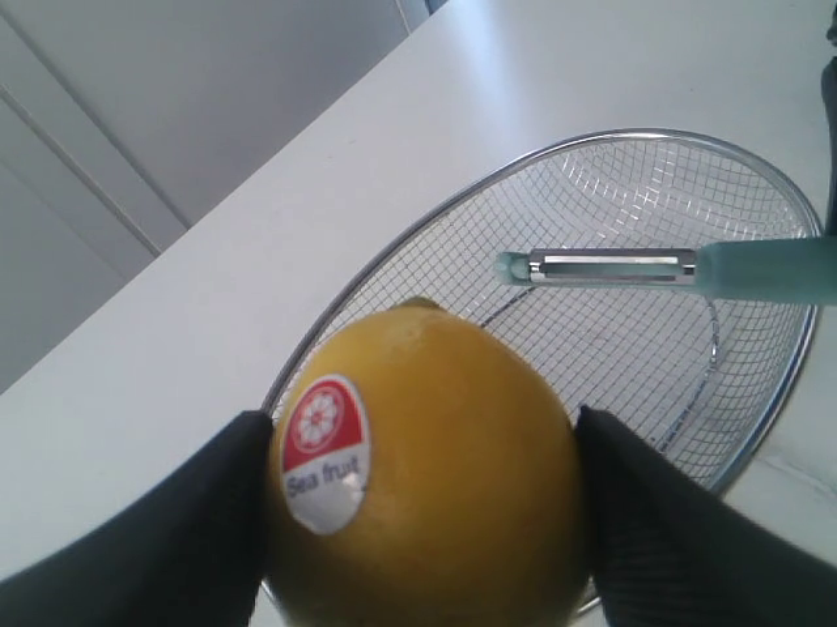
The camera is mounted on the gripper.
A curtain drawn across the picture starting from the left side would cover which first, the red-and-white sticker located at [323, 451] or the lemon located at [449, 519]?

The red-and-white sticker.

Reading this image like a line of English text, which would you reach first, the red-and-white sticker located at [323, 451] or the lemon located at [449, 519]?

The red-and-white sticker.

